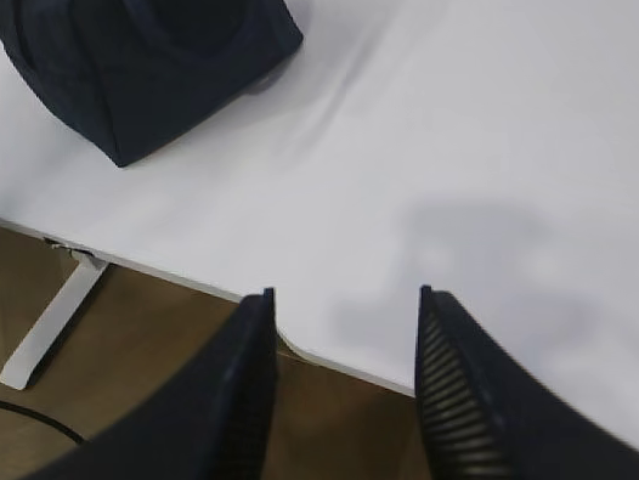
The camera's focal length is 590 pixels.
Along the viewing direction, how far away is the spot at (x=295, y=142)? 551mm or so.
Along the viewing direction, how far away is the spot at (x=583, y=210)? 486mm or so.
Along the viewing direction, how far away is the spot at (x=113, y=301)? 1396mm or so.
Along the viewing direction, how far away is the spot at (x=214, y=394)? 84mm or so.
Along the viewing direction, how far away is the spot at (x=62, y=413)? 1269mm or so.
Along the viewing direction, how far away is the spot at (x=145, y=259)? 491mm or so.
